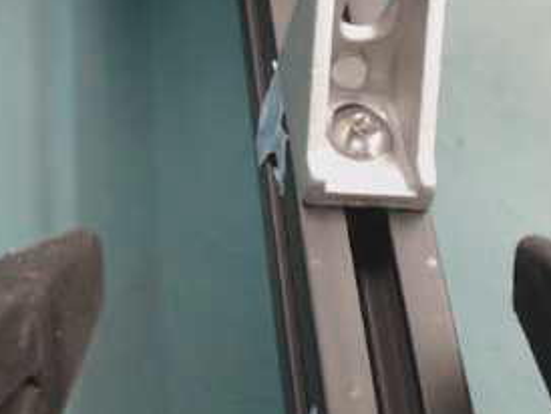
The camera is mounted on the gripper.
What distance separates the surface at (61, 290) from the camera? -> 14.9 centimetres
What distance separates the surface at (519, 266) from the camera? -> 16.3 centimetres
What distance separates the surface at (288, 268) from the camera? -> 18.4 centimetres
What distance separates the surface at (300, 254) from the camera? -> 17.5 centimetres
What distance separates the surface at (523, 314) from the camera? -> 16.3 centimetres
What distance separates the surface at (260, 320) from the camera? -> 21.0 centimetres
